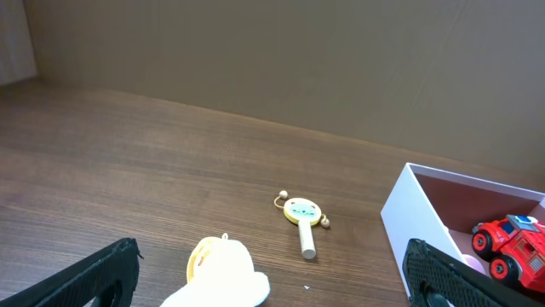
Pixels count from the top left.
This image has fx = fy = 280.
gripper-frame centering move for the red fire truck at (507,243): Right by 11.4 inches and down by 6.9 inches
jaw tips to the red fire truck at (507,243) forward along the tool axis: 7.2 inches
